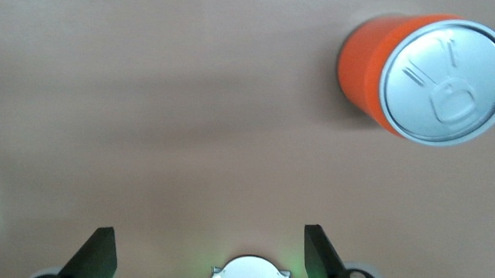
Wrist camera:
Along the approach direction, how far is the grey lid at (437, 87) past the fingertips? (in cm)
25.4 centimetres forward.

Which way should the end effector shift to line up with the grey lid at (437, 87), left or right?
Going by the photo, right.

